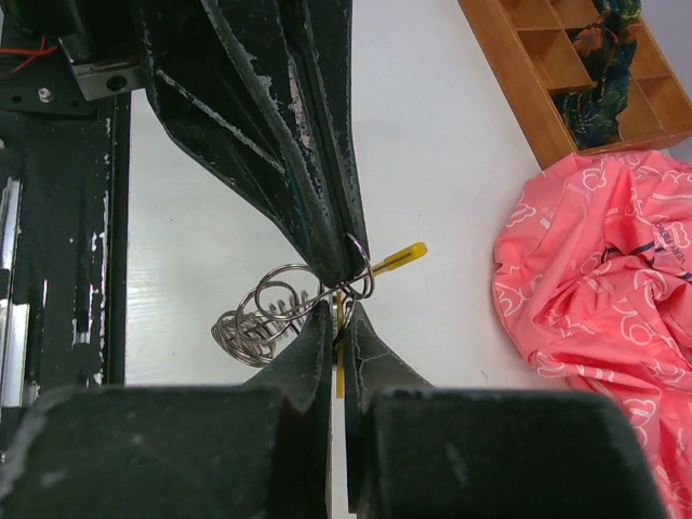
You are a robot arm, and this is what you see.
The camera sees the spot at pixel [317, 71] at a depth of 10.3 centimeters.
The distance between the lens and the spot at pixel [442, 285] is 41.1 centimeters.
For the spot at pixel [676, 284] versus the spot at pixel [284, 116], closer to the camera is the spot at pixel [284, 116].
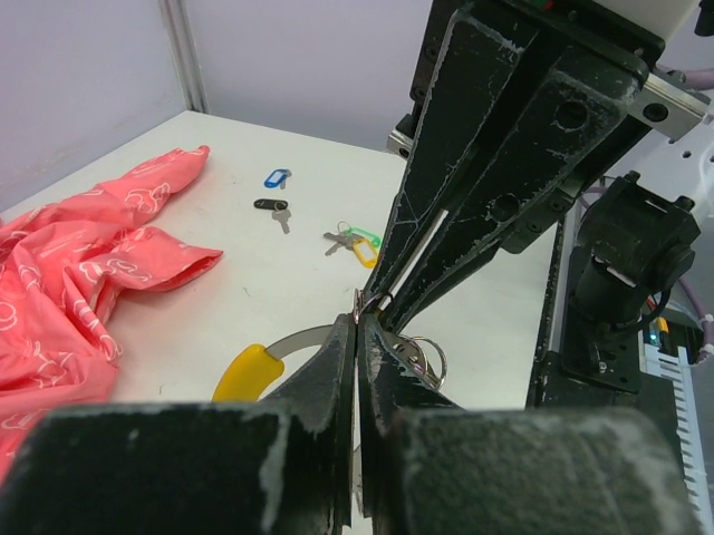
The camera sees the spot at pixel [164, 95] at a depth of 81.2 centimeters.
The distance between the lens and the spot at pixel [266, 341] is 43.1 centimeters.
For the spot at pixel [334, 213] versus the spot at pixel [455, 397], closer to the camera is the spot at pixel [455, 397].
